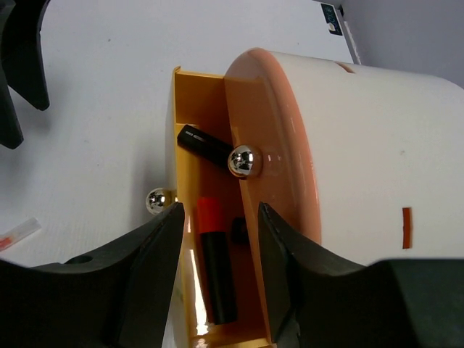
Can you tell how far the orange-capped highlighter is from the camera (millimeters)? approximately 237 millimetres
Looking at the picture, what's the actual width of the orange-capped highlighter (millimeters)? approximately 20 millimetres
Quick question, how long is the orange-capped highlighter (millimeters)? approximately 99 millimetres
